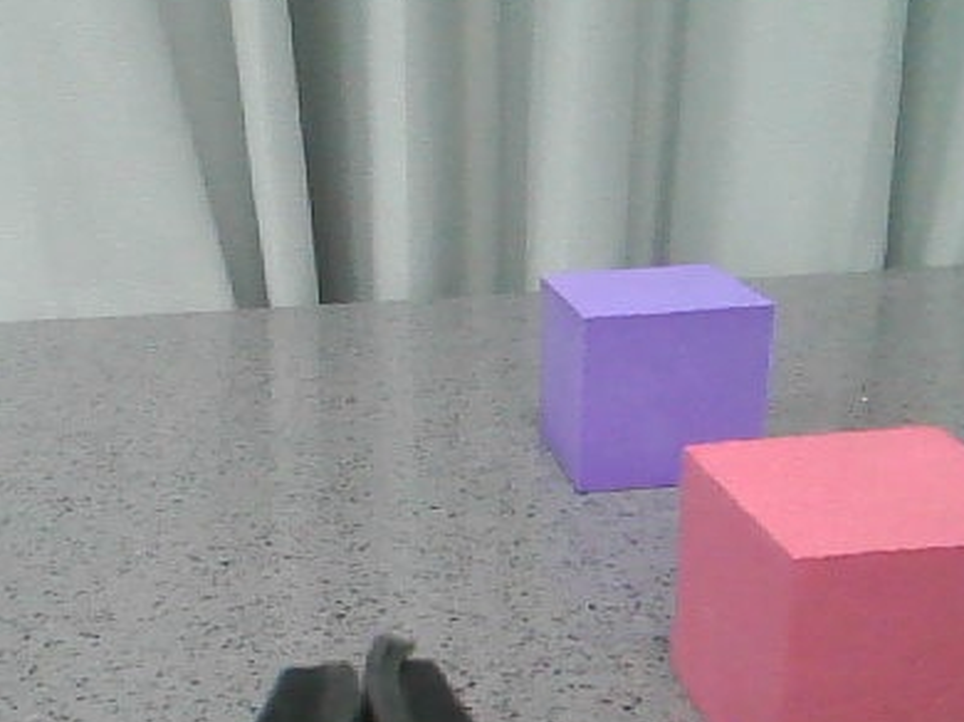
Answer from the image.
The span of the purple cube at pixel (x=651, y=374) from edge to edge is 76 millimetres.
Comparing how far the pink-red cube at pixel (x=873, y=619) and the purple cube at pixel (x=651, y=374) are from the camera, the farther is the purple cube.
